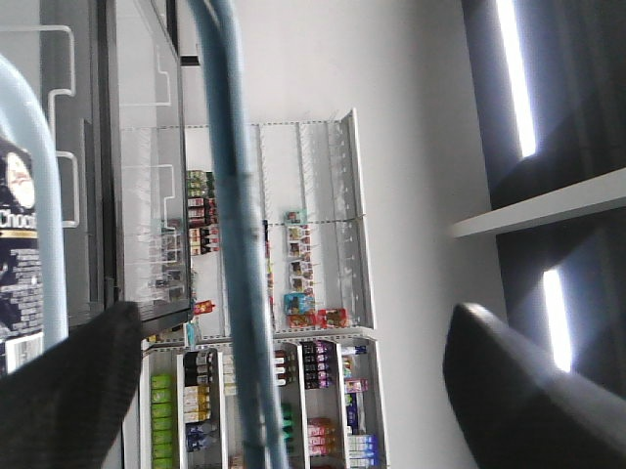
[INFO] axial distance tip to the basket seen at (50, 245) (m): 0.114
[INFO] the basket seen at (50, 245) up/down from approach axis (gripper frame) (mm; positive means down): 29
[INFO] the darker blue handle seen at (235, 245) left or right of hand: left
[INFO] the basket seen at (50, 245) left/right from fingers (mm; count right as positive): -120
